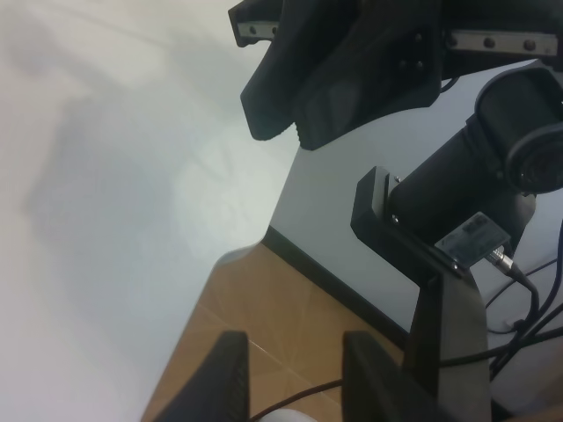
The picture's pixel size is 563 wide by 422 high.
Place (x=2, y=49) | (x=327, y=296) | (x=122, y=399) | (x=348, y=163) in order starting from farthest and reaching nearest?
(x=327, y=296)
(x=348, y=163)
(x=2, y=49)
(x=122, y=399)

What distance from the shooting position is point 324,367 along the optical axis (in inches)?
67.30

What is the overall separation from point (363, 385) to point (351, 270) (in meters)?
1.63

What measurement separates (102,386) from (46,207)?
100 mm

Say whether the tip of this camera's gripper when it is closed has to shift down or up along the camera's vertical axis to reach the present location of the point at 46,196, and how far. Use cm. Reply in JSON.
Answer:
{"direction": "up", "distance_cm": 4.0}

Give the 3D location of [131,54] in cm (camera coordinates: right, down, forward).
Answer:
(-11.8, -12.2, 41.1)

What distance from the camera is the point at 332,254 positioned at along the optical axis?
1.68 meters

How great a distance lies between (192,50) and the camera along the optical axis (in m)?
0.47

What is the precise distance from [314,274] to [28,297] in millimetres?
1634

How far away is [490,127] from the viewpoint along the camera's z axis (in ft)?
1.25

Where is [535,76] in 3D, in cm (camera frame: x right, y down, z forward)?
(17.0, -9.5, 36.9)

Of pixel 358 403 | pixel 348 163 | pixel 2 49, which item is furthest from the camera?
pixel 348 163

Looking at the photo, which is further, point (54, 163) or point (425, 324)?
point (425, 324)

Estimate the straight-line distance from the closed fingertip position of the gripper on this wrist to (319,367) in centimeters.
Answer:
164.2

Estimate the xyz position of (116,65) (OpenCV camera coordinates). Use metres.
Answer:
(-0.124, -0.109, 0.392)

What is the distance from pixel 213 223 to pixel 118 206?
66 millimetres

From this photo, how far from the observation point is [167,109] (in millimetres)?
400

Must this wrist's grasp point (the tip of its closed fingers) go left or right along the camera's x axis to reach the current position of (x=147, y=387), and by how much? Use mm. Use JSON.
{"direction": "left", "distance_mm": 71}

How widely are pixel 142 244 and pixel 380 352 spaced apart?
230 mm

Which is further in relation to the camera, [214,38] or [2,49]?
[214,38]

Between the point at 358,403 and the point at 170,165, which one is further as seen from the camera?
the point at 170,165

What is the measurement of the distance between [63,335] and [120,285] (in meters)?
0.04

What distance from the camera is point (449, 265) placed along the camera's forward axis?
0.43 metres

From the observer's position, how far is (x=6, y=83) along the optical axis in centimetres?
31.6

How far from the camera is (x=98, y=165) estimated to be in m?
0.33

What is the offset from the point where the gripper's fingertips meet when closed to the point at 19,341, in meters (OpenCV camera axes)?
(-0.120, 0.026, 0.112)

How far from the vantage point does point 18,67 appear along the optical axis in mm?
329
